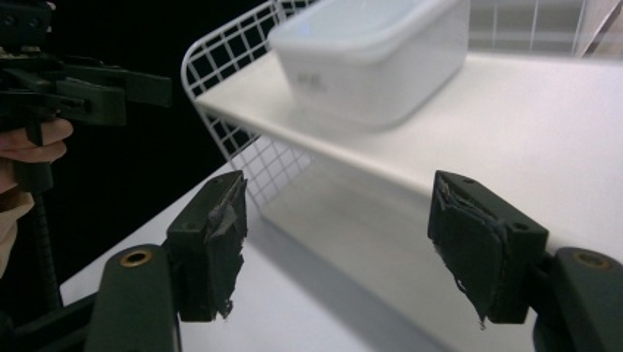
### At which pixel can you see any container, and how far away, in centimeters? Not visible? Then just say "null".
<368, 50>, 20 cm

